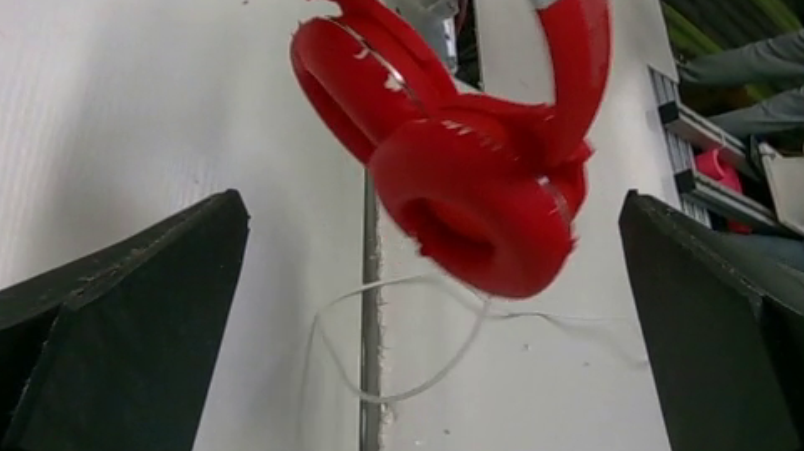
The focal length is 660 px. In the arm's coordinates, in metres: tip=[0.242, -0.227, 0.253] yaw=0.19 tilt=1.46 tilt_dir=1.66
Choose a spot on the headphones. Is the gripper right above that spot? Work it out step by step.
Headphones: at (478, 174)
Going straight down, the gripper lands at: (90, 378)
Gap right in the image ≈ 0.046 m
Gap up in the image ≈ 0.038 m
Image right, in the arm's axes = (cos(yaw), sin(yaw)) = (cos(0.19), sin(0.19)) = (0.982, 0.189)
Image up, in the arm's axes = (-sin(yaw), cos(yaw)) = (-0.189, 0.982)
Move = gap right × image right + gap up × image up = 0.046 × (0.982, 0.189) + 0.038 × (-0.189, 0.982) = (0.038, 0.046) m
Target = tip + move = (0.242, -0.227) + (0.038, 0.046) = (0.280, -0.181) m
Length of the move = √(0.038² + 0.046²) = 0.060 m
Lined up (within 0.02 m)? 0.060 ≥ 0.02, so no
